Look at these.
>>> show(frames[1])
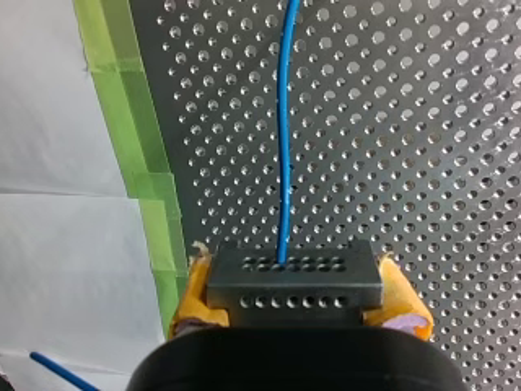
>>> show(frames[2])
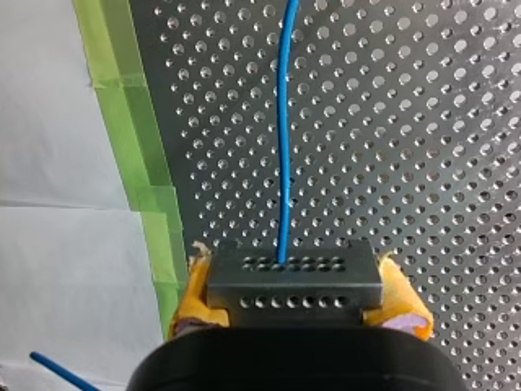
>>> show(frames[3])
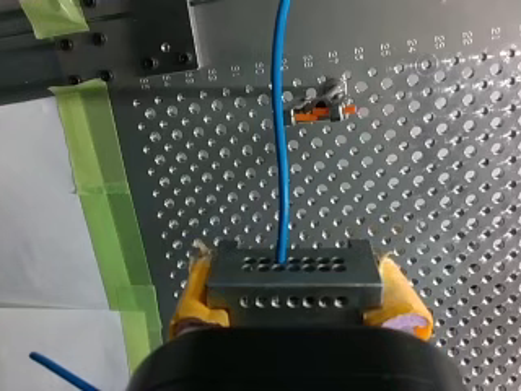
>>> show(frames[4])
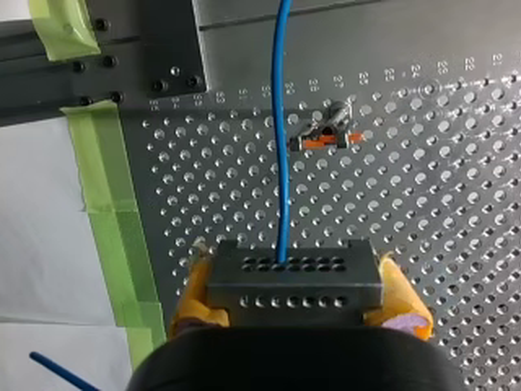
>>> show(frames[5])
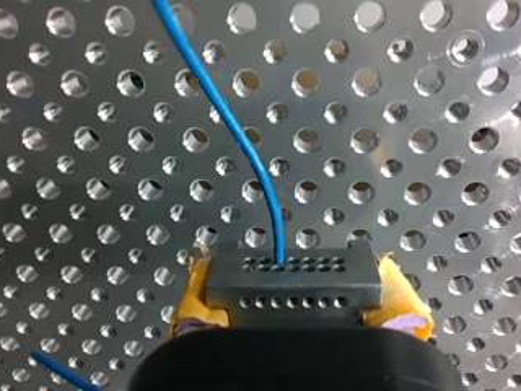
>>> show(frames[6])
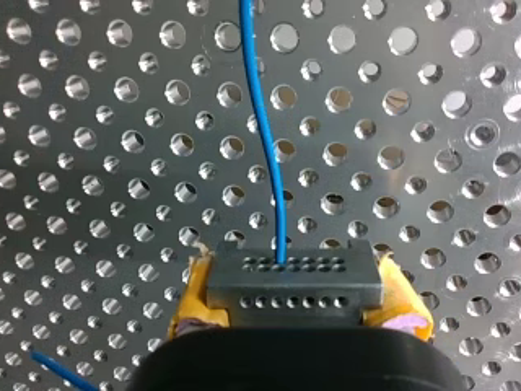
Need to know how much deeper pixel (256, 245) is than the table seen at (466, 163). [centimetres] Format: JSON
{"answer_cm": 3.1}
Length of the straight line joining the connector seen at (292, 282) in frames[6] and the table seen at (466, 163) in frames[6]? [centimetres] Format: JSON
{"answer_cm": 9.4}
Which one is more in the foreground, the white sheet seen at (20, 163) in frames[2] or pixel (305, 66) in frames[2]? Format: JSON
{"answer": "pixel (305, 66) in frames[2]"}
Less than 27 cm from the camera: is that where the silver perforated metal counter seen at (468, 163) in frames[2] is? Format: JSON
{"answer": false}
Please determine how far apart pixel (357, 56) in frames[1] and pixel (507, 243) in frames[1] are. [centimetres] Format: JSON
{"answer_cm": 20.4}
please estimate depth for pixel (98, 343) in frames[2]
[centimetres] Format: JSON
{"answer_cm": 58.7}
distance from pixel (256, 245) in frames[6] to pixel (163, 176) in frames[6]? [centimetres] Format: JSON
{"answer_cm": 4.7}
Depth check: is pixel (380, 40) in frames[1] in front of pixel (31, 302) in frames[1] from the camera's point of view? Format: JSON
{"answer": true}
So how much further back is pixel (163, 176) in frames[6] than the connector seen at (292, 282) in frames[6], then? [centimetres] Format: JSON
{"answer_cm": 8.5}
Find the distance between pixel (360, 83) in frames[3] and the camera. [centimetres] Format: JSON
{"answer_cm": 38.8}
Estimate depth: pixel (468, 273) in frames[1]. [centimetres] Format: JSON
{"answer_cm": 42.8}
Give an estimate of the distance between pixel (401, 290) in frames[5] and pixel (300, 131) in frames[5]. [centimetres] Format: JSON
{"answer_cm": 7.5}
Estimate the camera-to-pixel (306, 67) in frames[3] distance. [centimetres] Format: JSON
{"answer_cm": 39.3}
